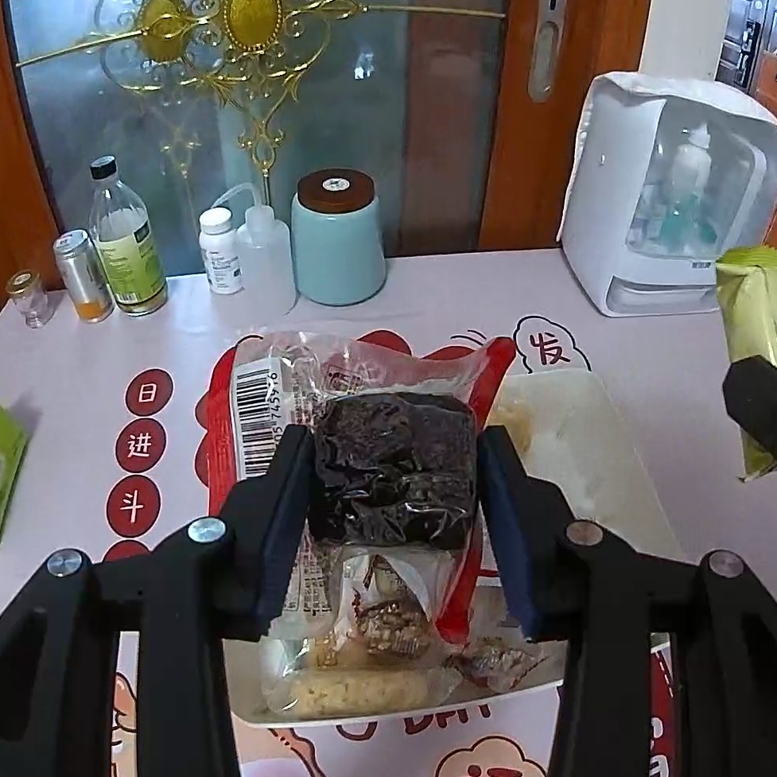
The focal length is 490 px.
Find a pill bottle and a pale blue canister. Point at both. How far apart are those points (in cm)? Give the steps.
Pill bottle: pixel (221, 250), depth ≈ 54.4 cm
Pale blue canister: pixel (338, 238), depth ≈ 51.9 cm
Gap in the image plane ≈ 14.1 cm
Depth gap = 54.4 - 51.9 = 2.5 cm
Straight-line distance = sqrt(gap in the image plane^2 + depth gap^2) = sqrt(14.1^2 + 2.5^2) = 14.3 cm
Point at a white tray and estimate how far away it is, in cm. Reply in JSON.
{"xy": [599, 461], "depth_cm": 37.9}
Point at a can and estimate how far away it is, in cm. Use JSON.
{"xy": [83, 274], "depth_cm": 50.1}
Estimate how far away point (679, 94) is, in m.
0.402
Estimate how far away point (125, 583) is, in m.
0.066
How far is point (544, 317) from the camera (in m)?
0.577
